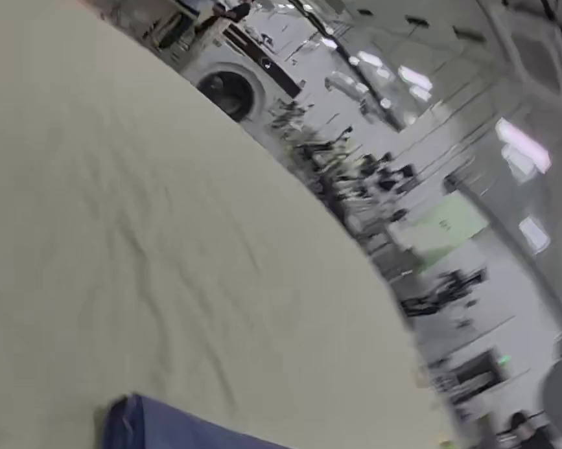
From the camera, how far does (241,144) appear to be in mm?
887

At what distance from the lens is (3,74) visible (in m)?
0.27

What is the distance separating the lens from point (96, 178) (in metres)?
0.27

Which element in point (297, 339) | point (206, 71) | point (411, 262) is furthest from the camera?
point (411, 262)

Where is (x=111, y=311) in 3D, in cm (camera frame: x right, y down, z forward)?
(-9.6, 4.8, 19.0)

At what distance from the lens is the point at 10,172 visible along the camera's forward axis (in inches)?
7.57

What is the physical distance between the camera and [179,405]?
0.613 ft

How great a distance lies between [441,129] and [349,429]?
26.011 feet

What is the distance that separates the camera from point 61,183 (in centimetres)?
23.0

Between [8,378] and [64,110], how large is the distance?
0.930 feet

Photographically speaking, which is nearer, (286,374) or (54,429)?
(54,429)

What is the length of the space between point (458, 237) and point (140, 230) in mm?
6073

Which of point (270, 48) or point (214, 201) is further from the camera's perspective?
point (270, 48)

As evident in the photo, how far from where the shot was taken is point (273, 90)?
2.17 m

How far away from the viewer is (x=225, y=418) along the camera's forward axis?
0.22 meters

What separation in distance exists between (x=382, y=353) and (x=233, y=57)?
1.79 m

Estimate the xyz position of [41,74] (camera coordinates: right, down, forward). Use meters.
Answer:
(-0.235, -0.182, 0.328)

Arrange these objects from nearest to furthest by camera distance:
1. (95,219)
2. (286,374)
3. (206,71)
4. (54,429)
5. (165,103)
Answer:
(54,429) < (95,219) < (286,374) < (165,103) < (206,71)

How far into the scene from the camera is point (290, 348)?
0.37m

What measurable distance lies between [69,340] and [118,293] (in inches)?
2.20

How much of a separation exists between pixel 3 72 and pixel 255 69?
76.91 inches

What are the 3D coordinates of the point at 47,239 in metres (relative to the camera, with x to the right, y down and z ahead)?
(-0.132, 0.003, 0.183)

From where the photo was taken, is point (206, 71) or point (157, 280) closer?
point (157, 280)
